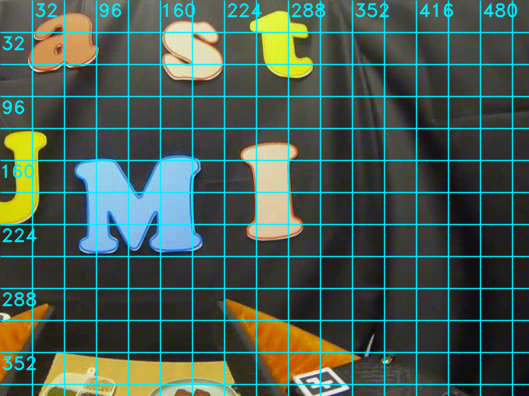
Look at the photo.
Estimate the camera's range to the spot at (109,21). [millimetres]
It's about 778 millimeters away.
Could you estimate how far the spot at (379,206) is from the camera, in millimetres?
940 millimeters.
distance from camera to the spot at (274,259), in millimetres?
I'd say 927 millimeters.
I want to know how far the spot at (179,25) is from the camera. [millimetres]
It's 867 millimeters away.
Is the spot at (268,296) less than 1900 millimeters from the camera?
yes
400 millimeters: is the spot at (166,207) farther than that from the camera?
yes
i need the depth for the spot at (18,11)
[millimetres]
About 662 millimeters from the camera.
